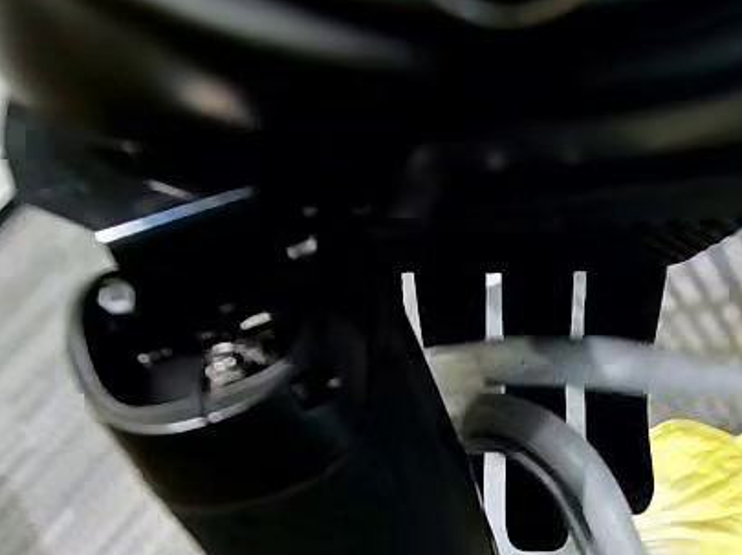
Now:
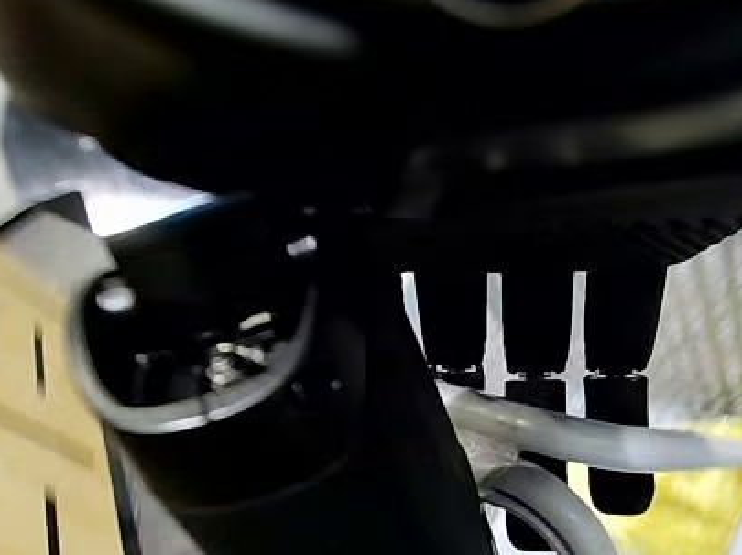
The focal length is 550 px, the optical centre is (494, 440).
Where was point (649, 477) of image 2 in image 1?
moved
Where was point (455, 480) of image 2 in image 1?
on the gripper
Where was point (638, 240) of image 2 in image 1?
on the gripper
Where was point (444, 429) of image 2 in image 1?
on the gripper
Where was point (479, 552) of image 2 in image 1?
on the gripper
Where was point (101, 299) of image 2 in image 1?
on the gripper
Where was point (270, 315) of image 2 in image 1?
on the gripper
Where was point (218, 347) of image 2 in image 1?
on the gripper
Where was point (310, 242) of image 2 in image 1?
on the gripper
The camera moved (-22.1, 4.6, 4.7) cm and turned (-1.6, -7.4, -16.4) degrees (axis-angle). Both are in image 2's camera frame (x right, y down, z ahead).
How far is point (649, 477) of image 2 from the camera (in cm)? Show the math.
In image 1: it moved, so can't triangulate
Depth ≈ 12.6 cm
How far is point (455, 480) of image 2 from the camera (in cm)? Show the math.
In image 1: it moves with the camera, so can't triangulate
Depth ≈ 7.4 cm
